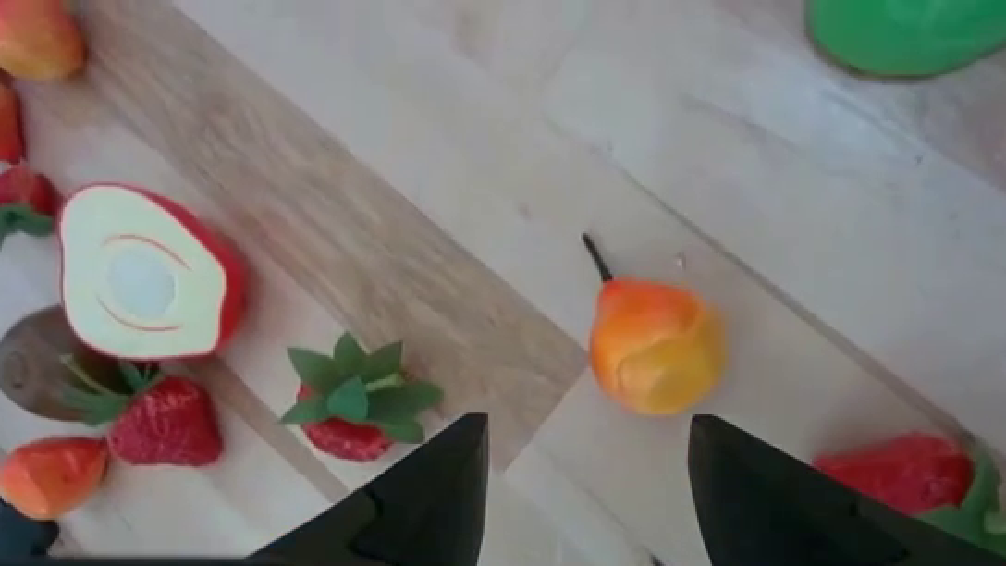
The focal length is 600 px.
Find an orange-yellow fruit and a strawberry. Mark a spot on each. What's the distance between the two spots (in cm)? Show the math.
Orange-yellow fruit: pixel (653, 346), depth ≈ 13.2 cm
Strawberry: pixel (352, 411), depth ≈ 15.9 cm
Gap across the image ≈ 7.6 cm
Depth gap = 15.9 − 13.2 = 2.7 cm
Straight-line distance = √(gap across the image² + depth gap²) = √(7.6² + 2.7²) = 8.1 cm
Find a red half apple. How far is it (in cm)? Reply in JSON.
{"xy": [147, 276], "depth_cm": 18.7}
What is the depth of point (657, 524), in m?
0.16
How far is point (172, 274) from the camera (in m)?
0.19
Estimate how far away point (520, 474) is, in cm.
17.7
